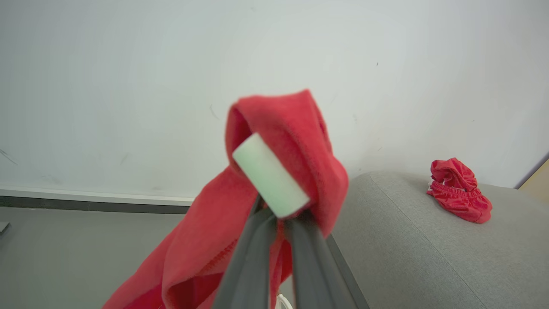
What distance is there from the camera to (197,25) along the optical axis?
0.43 meters

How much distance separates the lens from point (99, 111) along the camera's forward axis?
0.47 m

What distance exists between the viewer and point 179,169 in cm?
61.3

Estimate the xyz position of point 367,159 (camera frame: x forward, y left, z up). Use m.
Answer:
(0.785, -0.348, 0.014)

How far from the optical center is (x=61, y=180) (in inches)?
21.31

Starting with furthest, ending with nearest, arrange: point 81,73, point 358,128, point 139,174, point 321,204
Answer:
1. point 358,128
2. point 139,174
3. point 81,73
4. point 321,204

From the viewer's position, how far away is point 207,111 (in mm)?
539

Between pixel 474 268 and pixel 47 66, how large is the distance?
3.096 ft

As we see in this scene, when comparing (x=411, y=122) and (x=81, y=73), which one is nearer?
(x=81, y=73)

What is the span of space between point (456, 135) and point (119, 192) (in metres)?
1.23

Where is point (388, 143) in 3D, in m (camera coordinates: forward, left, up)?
(0.762, -0.415, 0.074)

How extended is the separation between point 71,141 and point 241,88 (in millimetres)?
439

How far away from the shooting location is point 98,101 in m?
0.46

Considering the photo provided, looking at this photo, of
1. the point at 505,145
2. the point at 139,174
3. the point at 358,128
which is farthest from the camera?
the point at 505,145

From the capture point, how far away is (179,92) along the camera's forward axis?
0.50 m

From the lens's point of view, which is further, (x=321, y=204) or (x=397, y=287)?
(x=397, y=287)

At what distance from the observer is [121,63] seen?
43.5cm

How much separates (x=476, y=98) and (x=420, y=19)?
43.9cm

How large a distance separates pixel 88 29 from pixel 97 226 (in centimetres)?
50.3

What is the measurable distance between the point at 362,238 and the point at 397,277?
12.4 centimetres

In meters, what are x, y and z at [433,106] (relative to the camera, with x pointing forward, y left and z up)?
(0.713, -0.553, 0.200)

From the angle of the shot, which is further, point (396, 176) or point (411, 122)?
point (411, 122)

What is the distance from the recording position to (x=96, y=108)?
47.0 centimetres
